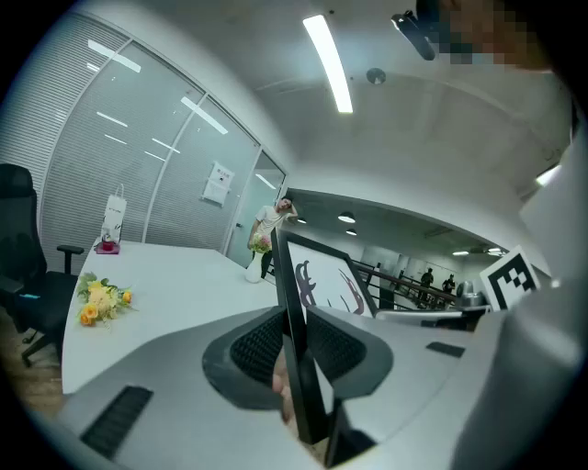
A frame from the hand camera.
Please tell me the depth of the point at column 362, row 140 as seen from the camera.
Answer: That's 2.4 m.
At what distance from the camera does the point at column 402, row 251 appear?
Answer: I'd estimate 5.1 m.
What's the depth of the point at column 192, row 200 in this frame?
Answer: Close to 1.4 m.
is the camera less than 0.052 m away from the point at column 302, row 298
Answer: no
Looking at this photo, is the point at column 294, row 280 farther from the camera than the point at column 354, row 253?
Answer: no
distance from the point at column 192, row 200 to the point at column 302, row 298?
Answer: ~1.8 m
